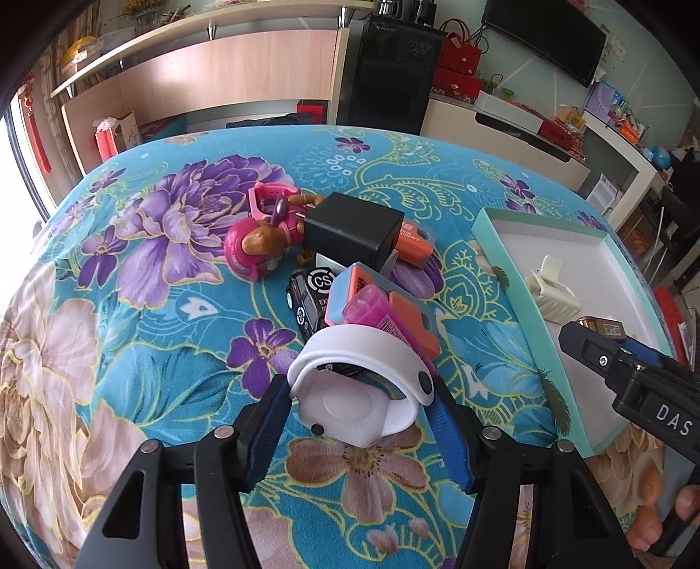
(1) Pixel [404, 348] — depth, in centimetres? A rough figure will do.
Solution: 10 centimetres.
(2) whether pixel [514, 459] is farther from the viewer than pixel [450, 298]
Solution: No.
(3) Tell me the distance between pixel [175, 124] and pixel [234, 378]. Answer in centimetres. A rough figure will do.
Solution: 166 centimetres.
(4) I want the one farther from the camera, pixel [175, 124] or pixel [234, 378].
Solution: Pixel [175, 124].
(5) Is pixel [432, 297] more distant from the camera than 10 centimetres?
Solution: Yes.
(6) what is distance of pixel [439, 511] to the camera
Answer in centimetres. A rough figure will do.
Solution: 11 centimetres.
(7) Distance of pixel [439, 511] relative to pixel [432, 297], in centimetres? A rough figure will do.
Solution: 14 centimetres.
